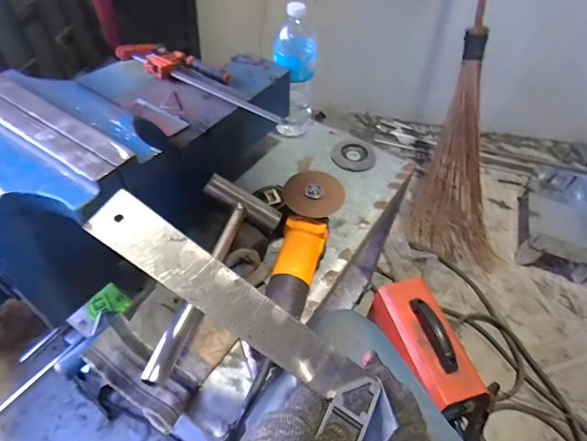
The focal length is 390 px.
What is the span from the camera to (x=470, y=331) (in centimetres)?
113.9

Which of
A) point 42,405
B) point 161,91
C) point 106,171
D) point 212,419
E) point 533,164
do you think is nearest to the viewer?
point 106,171

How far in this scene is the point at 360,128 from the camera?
1.762 m

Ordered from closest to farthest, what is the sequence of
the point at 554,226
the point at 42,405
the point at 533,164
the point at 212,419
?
1. the point at 212,419
2. the point at 42,405
3. the point at 554,226
4. the point at 533,164

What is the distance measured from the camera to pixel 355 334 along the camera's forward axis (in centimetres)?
56.2

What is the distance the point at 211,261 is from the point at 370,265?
792 millimetres

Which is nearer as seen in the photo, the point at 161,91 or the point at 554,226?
the point at 161,91

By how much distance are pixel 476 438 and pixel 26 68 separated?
1.690 meters

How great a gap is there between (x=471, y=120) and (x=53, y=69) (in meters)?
1.433

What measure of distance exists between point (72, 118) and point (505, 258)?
4.471ft

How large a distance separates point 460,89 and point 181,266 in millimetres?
1179

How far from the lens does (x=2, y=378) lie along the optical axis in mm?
994

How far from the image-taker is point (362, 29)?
5.659ft

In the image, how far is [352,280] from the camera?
1.073 m

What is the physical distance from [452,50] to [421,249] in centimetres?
81.2

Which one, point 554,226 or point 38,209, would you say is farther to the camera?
point 554,226

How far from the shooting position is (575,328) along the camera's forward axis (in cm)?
117.8

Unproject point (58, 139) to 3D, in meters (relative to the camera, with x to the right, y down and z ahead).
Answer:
(-0.231, -0.080, 0.387)

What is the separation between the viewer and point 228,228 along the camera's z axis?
54.5cm

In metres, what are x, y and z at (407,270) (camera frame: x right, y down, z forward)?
(0.379, 0.165, 1.265)

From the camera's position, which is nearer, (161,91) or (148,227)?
(148,227)

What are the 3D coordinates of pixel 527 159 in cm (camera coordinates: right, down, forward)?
(106.0, -27.5, 171.3)

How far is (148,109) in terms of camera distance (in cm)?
55.7
